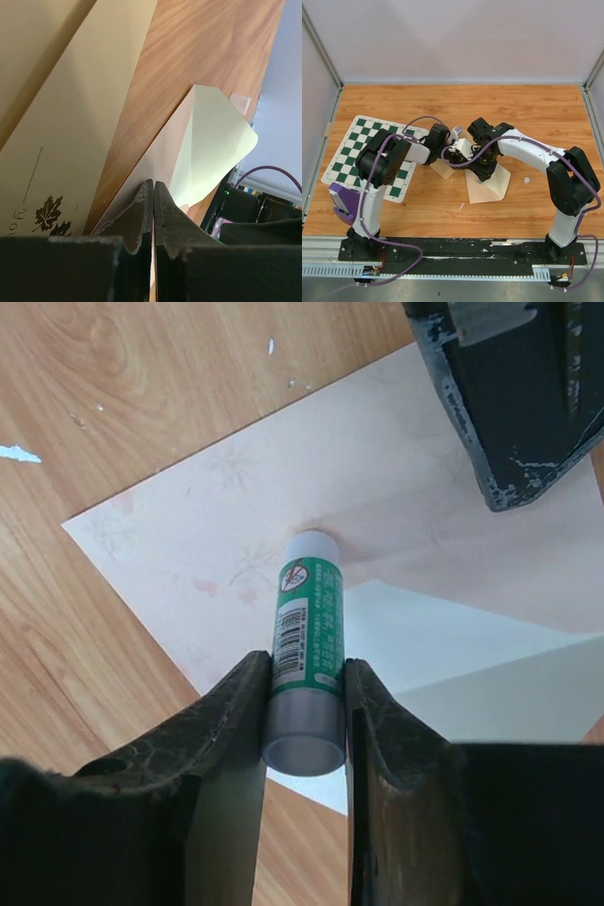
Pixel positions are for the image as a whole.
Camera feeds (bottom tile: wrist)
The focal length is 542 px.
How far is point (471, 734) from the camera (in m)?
0.210
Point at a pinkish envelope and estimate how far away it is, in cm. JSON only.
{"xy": [403, 492], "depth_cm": 16.4}
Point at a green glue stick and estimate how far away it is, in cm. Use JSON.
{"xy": [308, 623], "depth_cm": 14.1}
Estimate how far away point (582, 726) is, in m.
0.208
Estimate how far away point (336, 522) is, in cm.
17.3
